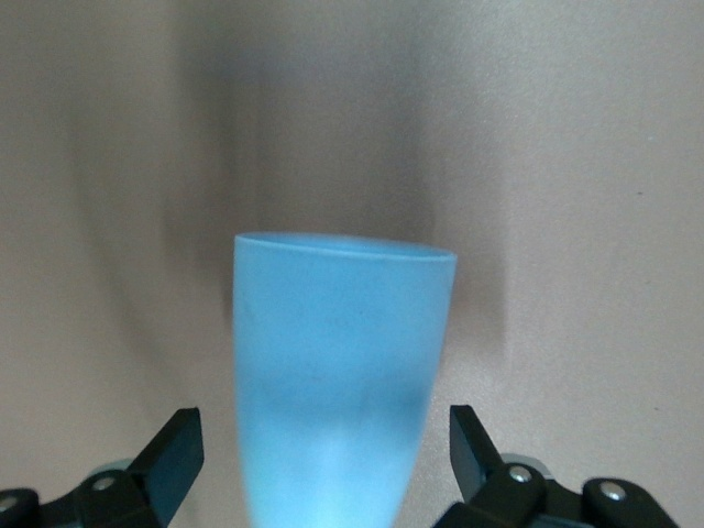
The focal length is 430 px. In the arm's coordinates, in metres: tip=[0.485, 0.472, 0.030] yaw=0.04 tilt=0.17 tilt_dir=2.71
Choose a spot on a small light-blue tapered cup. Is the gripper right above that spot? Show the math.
Small light-blue tapered cup: pixel (340, 378)
Spot straight below the gripper: (326, 420)
Offset right in the image ≈ 0.012 m
Offset up in the image ≈ 0.028 m
Image right, in the arm's axes = (cos(yaw), sin(yaw)) = (cos(0.04), sin(0.04)) = (0.999, 0.040)
Image up, in the arm's axes = (-sin(yaw), cos(yaw)) = (-0.040, 0.999)
Move = offset right * image right + offset up * image up = 0.012 * (0.999, 0.040) + 0.028 * (-0.040, 0.999) = (0.011, 0.028) m
New position = tip + move = (0.485, 0.472) + (0.011, 0.028) = (0.496, 0.500) m
Length of the move = sqrt(0.011^2 + 0.028^2) = 0.030 m
Lined up (within 0.02 m)? 0.030 >= 0.02, so no
